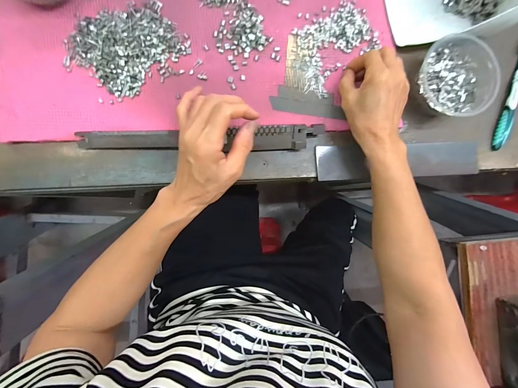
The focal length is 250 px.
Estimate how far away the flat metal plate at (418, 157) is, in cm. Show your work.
Endpoints: (316, 164), (477, 159)
Actual span ≈ 23.4 cm
Apparent span = sqrt((477 - 316)^2 + (164 - 159)^2) = 161 px
Distance = focal length * actual span / apparent span = 250 * 23.4 / 161 = 36.3 cm
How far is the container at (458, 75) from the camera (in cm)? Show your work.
Endpoints: (418, 75), (500, 75)
Actual span ≈ 11.5 cm
Apparent span = 500 - 418 = 82 px
Distance = focal length * actual span / apparent span = 250 * 11.5 / 82 = 35.1 cm
